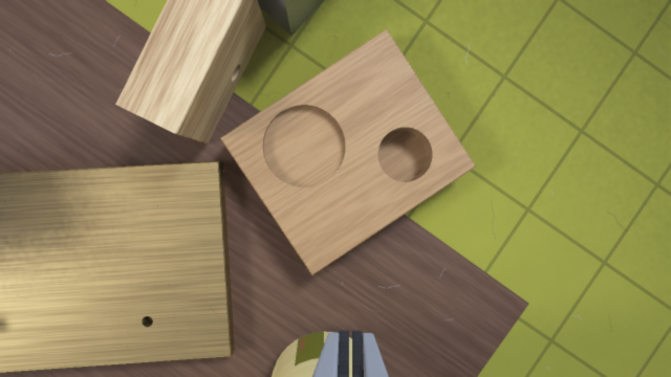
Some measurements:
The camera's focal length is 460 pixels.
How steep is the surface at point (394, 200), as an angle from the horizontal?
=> 0°
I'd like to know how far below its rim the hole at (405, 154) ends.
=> 0.013 m
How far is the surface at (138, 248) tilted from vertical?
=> 90°
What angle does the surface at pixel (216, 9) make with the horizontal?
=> 0°
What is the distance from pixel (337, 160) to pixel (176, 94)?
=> 0.077 m
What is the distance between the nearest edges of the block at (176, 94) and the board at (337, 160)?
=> 0.008 m
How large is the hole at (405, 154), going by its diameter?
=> 0.026 m
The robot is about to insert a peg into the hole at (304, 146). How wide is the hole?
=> 0.038 m
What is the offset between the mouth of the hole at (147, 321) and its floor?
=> 0.008 m
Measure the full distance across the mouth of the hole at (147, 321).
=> 0.005 m
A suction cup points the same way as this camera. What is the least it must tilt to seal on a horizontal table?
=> 2°
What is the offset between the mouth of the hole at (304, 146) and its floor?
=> 0.004 m
